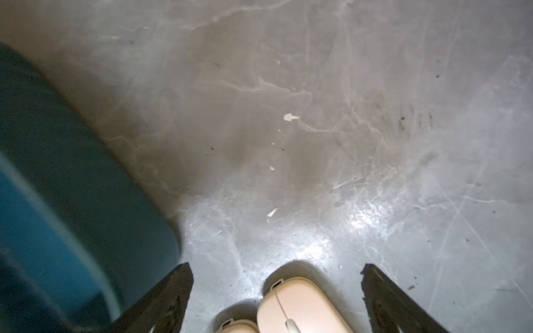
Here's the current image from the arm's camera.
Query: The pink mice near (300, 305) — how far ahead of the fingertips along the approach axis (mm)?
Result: The pink mice near (300, 305): 23 mm.
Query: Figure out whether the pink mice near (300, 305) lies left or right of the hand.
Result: It's right for the pink mice near (300, 305).
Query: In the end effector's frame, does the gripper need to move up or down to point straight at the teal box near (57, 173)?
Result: To aim directly at the teal box near (57, 173), the end effector must shift, in its own frame, up.
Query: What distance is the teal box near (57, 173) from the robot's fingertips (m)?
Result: Around 0.12 m to the teal box near (57, 173).
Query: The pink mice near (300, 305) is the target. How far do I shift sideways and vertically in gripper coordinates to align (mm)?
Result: It's 22 mm to the right and 67 mm down in the gripper's frame.
